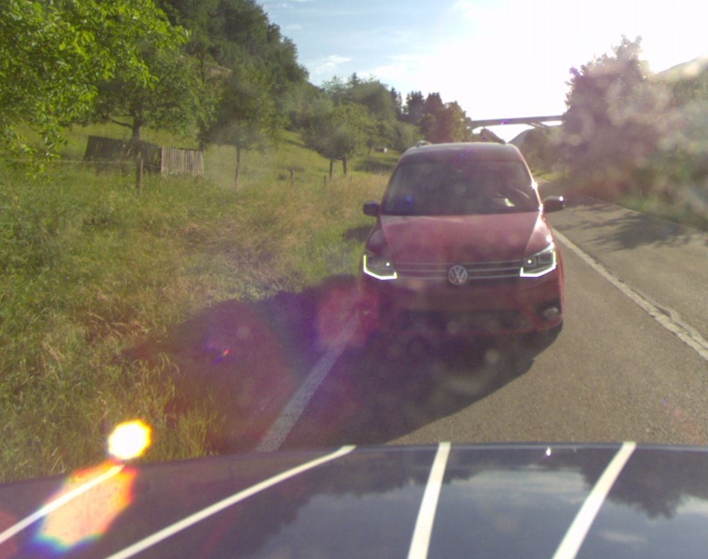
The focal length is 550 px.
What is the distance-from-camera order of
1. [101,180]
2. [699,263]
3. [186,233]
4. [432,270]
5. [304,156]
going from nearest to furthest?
1. [432,270]
2. [699,263]
3. [186,233]
4. [101,180]
5. [304,156]

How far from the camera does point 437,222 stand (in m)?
6.00

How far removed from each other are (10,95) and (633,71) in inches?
1164

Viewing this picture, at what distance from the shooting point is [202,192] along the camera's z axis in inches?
504

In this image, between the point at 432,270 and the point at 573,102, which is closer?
the point at 432,270

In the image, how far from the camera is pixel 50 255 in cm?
742

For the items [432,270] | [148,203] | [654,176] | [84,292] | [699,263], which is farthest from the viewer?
[654,176]

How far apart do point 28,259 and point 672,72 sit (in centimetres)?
3210

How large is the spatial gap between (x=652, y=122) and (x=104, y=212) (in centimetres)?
2065

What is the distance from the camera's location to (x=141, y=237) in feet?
29.8

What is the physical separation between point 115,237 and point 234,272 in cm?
208

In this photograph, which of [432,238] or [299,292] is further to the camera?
[299,292]

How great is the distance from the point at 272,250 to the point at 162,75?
996 cm

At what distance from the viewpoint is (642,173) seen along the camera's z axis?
24.1 m

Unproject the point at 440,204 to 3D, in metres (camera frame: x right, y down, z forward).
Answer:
(1.12, -0.94, 6.76)

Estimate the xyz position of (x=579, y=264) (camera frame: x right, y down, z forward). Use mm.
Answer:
(3608, -207, 8325)

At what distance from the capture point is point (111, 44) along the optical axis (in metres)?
9.52

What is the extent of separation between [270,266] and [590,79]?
27388 mm

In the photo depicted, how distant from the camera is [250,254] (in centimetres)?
859

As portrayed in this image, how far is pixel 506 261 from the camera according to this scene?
4.29 metres

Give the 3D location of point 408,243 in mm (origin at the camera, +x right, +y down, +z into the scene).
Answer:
(493, -312, 4669)

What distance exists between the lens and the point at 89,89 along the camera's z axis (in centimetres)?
794

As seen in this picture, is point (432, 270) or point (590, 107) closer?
point (432, 270)
